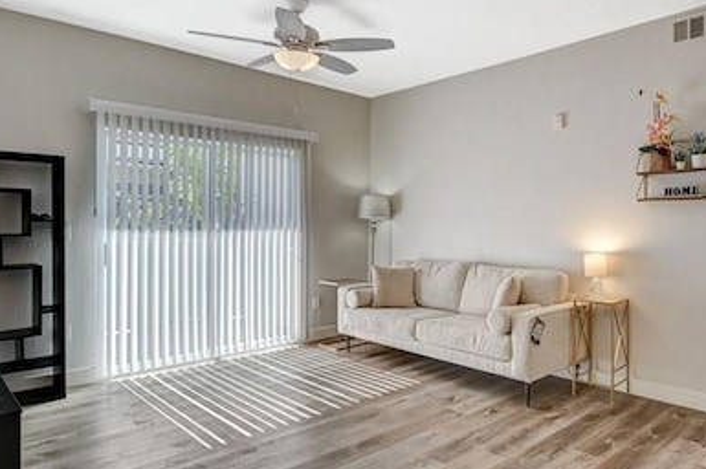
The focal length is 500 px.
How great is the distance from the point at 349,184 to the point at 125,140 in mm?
2490

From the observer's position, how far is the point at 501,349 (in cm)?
367

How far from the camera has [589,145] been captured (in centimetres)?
405

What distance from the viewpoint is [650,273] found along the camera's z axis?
3.66 meters

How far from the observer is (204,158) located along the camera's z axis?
198 inches

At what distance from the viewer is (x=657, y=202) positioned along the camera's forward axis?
360cm

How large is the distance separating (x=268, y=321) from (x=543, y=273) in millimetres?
2929

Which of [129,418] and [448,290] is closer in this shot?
[129,418]

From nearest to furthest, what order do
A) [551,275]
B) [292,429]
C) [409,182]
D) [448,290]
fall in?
1. [292,429]
2. [551,275]
3. [448,290]
4. [409,182]

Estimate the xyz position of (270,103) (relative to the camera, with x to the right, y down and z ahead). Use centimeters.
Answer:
(-84, -141, 553)

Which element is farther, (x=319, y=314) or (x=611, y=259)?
(x=319, y=314)

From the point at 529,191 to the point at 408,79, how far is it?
195 centimetres

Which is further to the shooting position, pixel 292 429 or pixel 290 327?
pixel 290 327

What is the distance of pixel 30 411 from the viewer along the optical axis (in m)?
3.94

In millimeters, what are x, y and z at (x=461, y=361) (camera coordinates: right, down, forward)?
(902, 1040, 4023)

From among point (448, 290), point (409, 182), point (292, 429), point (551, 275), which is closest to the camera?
point (292, 429)

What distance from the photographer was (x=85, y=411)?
390 cm

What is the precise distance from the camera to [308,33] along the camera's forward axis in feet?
11.0

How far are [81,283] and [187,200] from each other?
109 centimetres

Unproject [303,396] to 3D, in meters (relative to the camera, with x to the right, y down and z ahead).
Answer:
(-0.35, 1.25, 3.99)

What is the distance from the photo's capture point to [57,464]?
10.0 ft

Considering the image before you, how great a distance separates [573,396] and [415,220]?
2.73 metres

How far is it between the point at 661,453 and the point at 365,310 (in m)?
2.83
